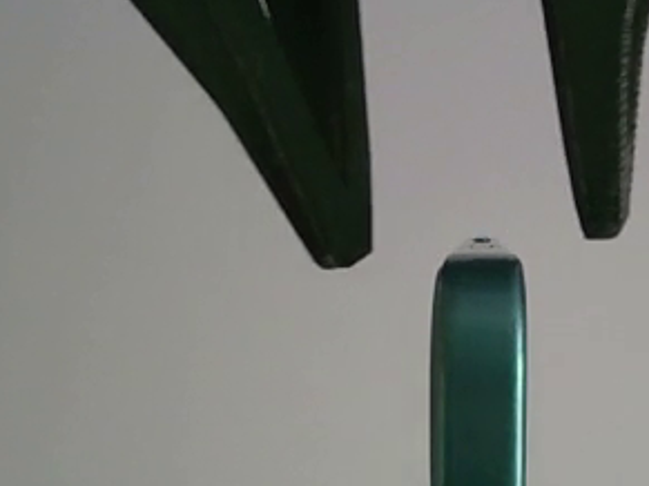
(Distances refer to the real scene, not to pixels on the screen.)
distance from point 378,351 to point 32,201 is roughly 25 cm
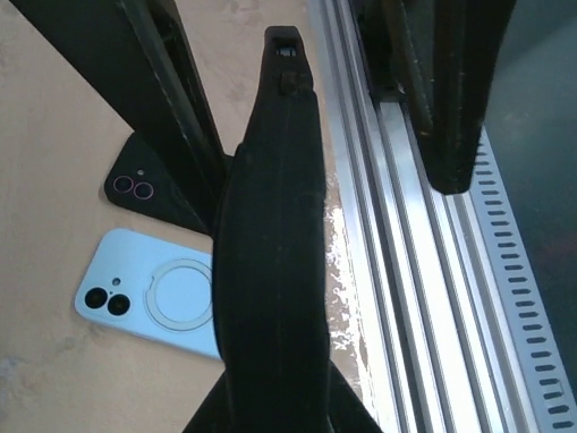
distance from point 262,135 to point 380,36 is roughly 47 cm
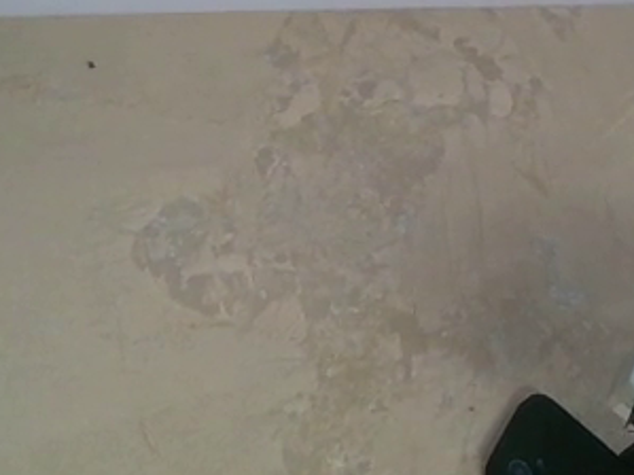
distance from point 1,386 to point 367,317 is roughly 20 cm
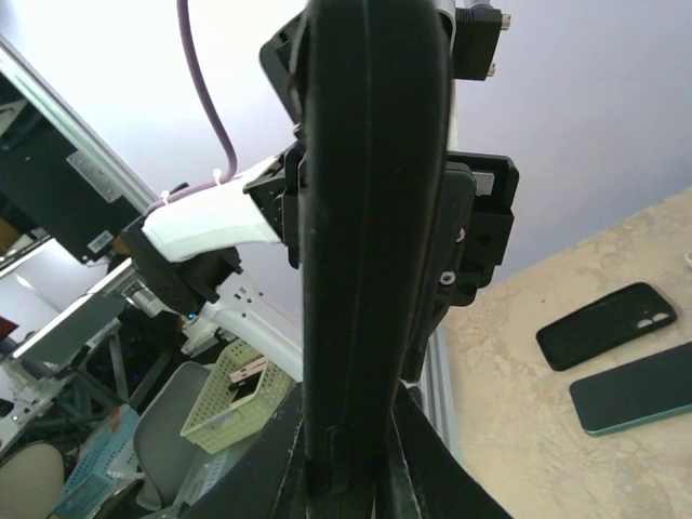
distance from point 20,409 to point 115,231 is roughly 248 cm
